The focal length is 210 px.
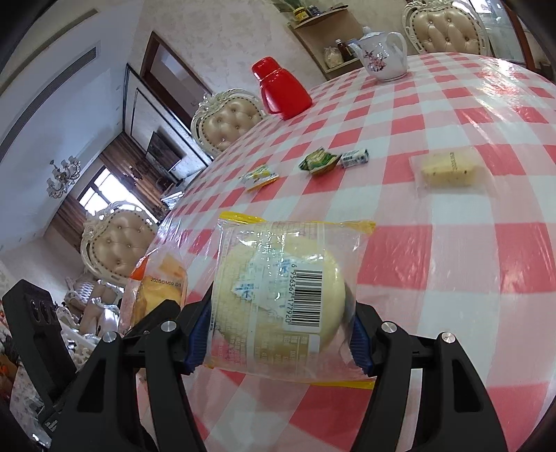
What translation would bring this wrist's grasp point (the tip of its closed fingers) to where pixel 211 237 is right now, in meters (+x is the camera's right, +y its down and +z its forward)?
(-0.118, -0.026, 0.234)

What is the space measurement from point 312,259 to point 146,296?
0.499 ft

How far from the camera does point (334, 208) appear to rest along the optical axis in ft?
0.737

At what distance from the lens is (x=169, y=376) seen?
0.047m

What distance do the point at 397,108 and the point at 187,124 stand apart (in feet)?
9.001

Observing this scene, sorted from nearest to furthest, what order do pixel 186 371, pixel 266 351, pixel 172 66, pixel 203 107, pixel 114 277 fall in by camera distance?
pixel 186 371 < pixel 266 351 < pixel 114 277 < pixel 203 107 < pixel 172 66

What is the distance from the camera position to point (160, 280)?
166 millimetres

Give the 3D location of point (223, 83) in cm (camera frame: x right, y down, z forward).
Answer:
(-46.1, -124.7, 145.9)

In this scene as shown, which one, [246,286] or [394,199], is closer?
[246,286]

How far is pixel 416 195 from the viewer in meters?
0.165

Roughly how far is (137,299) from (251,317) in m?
0.140

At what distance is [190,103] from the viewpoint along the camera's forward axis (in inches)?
91.19

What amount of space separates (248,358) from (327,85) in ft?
3.339

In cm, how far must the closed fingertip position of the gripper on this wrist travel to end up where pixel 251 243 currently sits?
4.5

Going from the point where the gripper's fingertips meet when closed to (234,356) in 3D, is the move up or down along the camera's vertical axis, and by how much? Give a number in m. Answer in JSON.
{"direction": "down", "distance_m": 0.019}

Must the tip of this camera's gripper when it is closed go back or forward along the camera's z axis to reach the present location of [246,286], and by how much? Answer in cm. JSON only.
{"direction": "back", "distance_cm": 4.1}

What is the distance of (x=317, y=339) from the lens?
0.078 meters

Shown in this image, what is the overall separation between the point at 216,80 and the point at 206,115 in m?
0.538

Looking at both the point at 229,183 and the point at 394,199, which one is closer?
the point at 394,199

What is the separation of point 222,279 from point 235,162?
2.025 ft

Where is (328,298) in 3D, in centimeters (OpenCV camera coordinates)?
(2.0, 2.7, 8.2)

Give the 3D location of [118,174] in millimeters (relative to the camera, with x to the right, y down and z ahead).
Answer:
(-3910, -1400, 4030)

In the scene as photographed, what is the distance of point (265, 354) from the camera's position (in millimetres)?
80

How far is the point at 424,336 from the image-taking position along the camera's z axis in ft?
0.311

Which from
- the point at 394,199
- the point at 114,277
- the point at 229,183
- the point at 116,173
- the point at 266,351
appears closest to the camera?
the point at 266,351

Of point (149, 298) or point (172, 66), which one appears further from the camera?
point (172, 66)

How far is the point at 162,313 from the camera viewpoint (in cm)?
13.6
